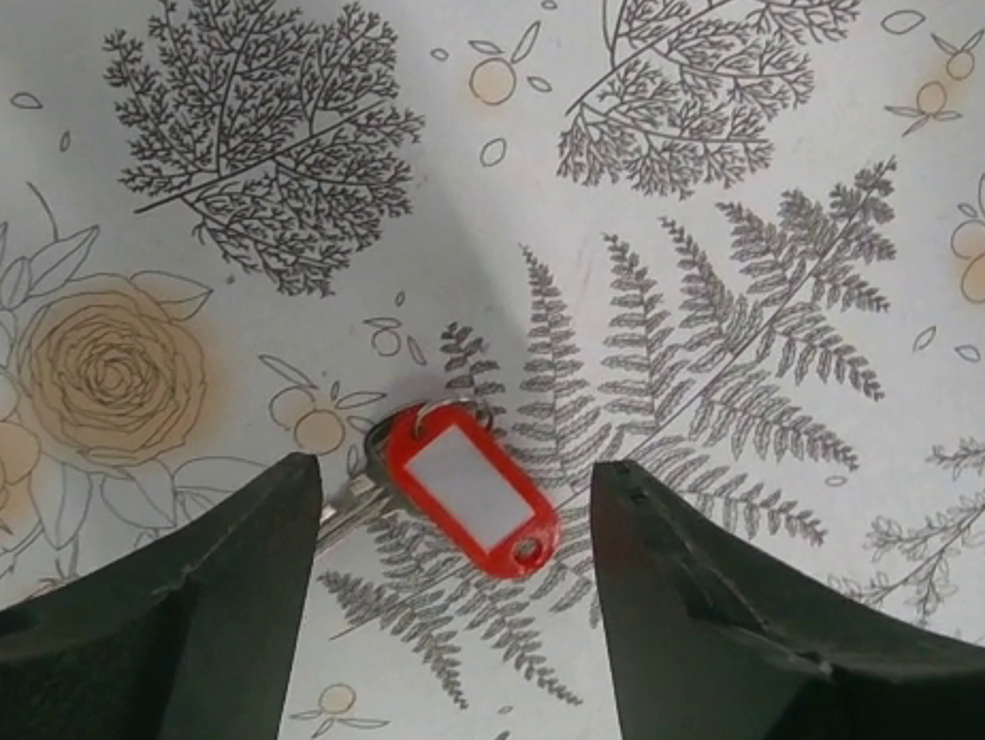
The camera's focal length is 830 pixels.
The range from the camera to the red-tagged key is 18.3 cm.
The real width of the red-tagged key is roughly 2.3 cm.
